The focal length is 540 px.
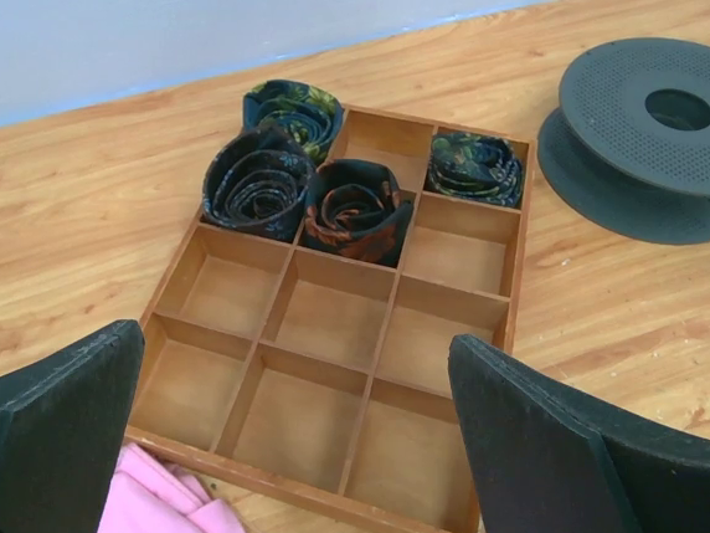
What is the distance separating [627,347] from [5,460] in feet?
1.47

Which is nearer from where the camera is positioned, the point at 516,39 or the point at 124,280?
the point at 124,280

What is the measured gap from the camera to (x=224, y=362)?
0.41m

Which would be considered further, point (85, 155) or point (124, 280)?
point (85, 155)

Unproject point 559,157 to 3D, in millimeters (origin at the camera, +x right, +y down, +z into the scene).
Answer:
(196, -106, 544)

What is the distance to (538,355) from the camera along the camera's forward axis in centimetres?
43.1

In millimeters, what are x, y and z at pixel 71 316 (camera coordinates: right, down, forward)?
(-240, 42, 428)

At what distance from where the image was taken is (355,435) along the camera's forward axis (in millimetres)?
347

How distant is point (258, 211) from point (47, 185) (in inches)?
9.05

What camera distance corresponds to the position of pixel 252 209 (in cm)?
46.6

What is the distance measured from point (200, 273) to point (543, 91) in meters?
0.42

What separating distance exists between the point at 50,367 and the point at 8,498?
0.03 meters

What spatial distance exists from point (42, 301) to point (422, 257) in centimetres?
33.2

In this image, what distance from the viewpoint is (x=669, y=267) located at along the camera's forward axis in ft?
1.58

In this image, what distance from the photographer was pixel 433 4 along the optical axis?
646mm

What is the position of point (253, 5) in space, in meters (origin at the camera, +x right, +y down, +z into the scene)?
(-0.109, -0.278, 0.563)

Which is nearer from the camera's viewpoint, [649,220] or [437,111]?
[649,220]

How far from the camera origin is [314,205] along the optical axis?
16.48 inches

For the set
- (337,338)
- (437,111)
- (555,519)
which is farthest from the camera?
(437,111)

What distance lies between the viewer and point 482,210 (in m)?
0.46

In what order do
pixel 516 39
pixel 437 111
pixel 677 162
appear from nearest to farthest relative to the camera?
pixel 677 162 < pixel 437 111 < pixel 516 39

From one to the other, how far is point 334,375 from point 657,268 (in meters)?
0.29

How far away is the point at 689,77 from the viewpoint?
1.702ft
